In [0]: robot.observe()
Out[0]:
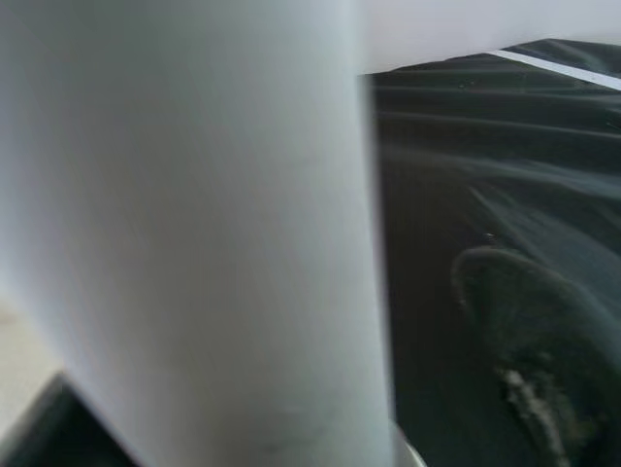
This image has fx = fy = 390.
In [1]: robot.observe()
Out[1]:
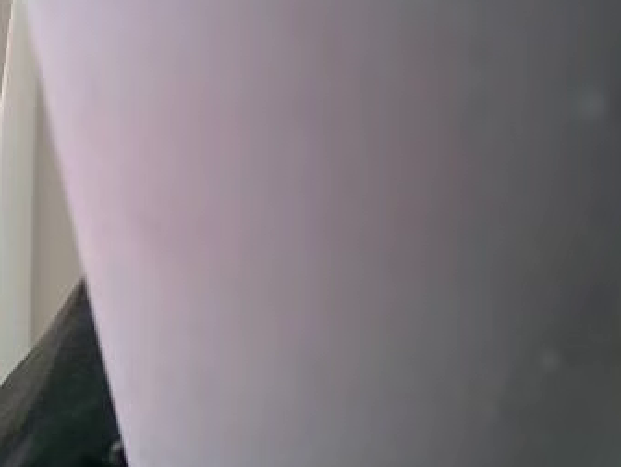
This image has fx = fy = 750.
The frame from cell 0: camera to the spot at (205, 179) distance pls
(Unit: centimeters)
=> That's 13.3 cm.
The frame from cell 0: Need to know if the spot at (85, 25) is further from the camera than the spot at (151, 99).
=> no
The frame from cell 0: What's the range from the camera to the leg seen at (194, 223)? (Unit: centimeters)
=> Looks like 13.4 cm.
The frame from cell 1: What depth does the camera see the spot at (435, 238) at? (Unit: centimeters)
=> Somewhere near 5.0 cm.
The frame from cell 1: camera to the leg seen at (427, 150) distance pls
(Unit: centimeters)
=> That's 4.7 cm.
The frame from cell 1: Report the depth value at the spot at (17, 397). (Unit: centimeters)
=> 6.4 cm.
